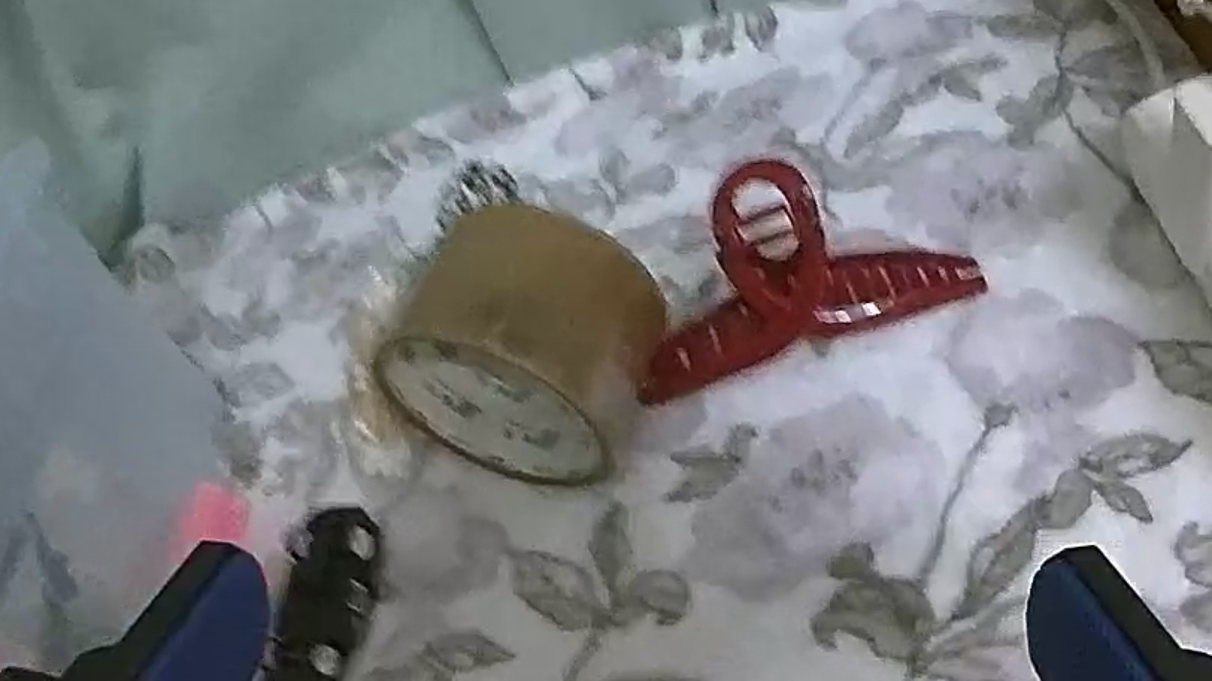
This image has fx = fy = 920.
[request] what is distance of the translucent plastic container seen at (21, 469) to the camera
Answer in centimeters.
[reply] 28.2 cm.
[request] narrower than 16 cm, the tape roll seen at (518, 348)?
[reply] Yes.
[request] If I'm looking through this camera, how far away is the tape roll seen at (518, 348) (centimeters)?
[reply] 25.7 cm.
